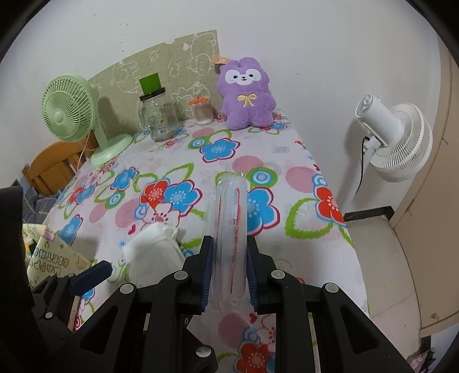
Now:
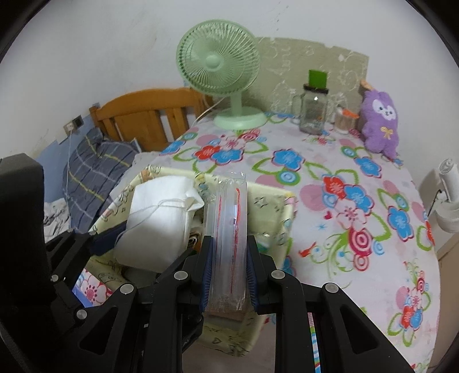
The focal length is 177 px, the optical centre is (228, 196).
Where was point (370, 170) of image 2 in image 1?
[219, 152]
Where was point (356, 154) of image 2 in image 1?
[208, 141]
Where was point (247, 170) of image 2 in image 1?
[90, 203]
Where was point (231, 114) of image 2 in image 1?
[101, 149]
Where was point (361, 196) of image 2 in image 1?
[184, 193]
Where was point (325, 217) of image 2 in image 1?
[129, 232]
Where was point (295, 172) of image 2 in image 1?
[123, 191]
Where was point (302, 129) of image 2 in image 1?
[155, 139]
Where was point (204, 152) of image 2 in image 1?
[74, 195]
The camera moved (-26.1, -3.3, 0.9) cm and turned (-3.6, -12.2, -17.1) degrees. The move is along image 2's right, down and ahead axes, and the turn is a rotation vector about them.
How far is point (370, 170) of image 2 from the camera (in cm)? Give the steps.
Same point in image 1: (219, 152)
Lens distortion: too large to triangulate
Estimated depth ≈ 32.1 cm
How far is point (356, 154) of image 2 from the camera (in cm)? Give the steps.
Same point in image 1: (208, 141)
Lens distortion: too large to triangulate
Estimated depth ≈ 36.6 cm
